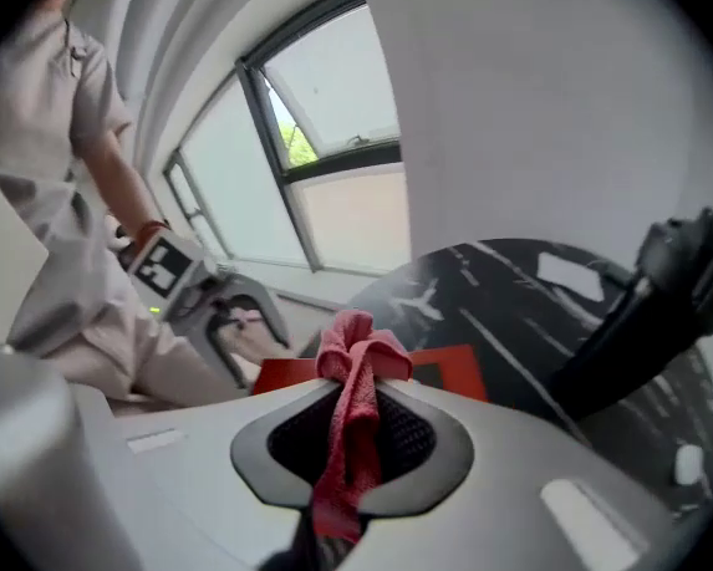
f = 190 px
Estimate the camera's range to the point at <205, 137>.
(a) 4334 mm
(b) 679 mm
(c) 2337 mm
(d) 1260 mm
(d)
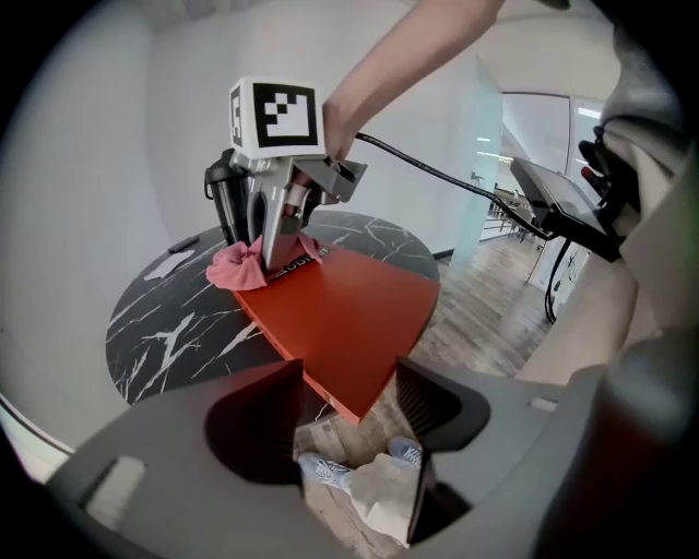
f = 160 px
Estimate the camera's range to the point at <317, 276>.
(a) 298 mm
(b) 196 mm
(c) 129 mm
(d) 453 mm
(b)
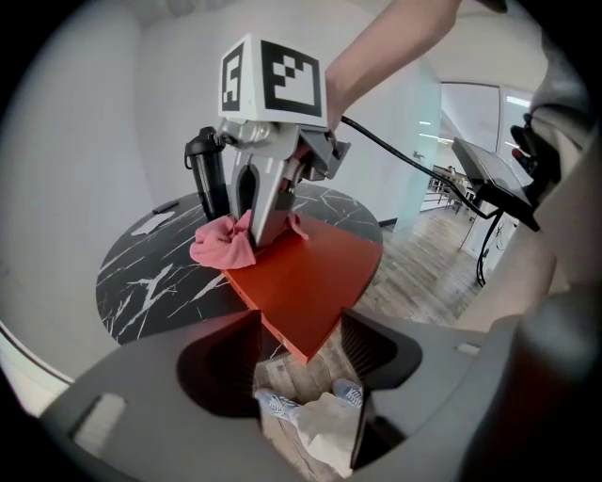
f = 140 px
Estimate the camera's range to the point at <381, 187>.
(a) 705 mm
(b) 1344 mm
(b)
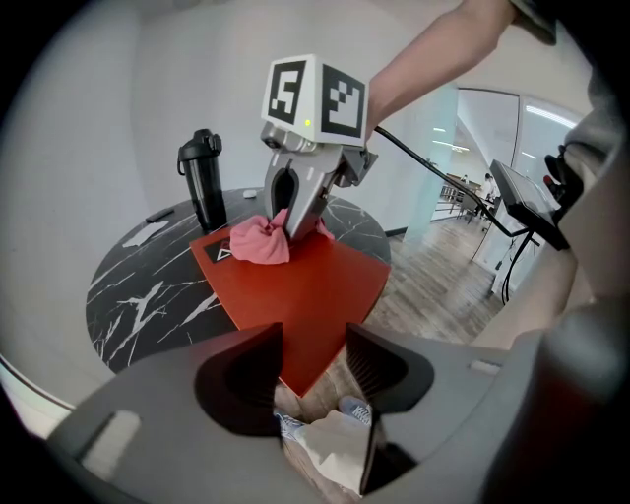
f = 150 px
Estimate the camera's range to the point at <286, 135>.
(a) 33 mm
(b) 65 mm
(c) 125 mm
(c)
